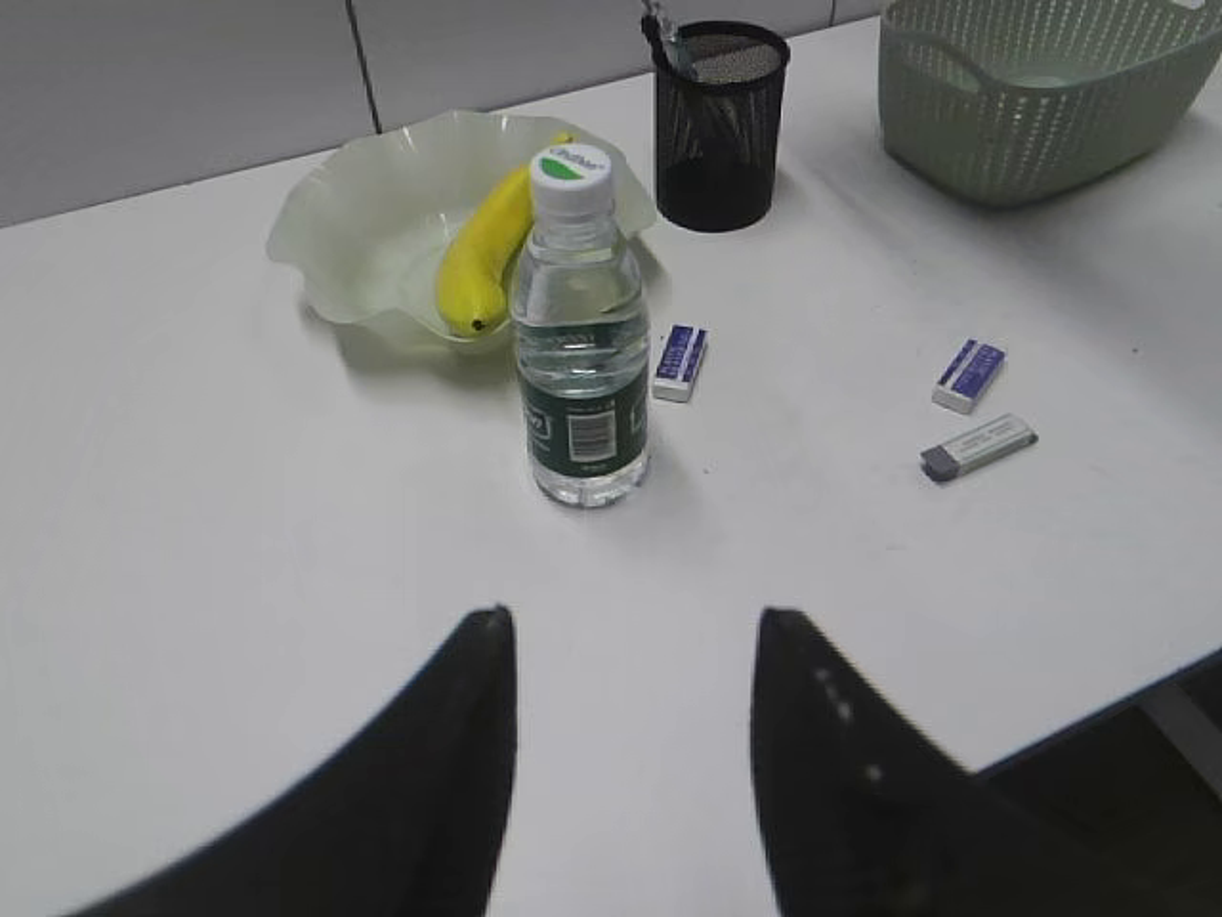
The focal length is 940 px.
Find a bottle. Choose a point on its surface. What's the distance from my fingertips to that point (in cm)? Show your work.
Where the fingertips would meet: pixel (630, 669), depth ≈ 12.0 cm
Bottle: pixel (583, 344), depth ≈ 36.7 cm
Ahead = object depth − fingertip depth = 36.7 − 12.0 = 24.7 cm
Right of the fingertips ≈ -1.4 cm
Down from the fingertips ≈ -6.2 cm
Straight-line distance = √(ahead² + right² + down²) = √(24.7² + (-1.4)² + (-6.2)²) = 25.5 cm
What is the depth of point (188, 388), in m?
0.516
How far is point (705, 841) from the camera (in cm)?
33.9
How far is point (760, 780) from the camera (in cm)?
11.1
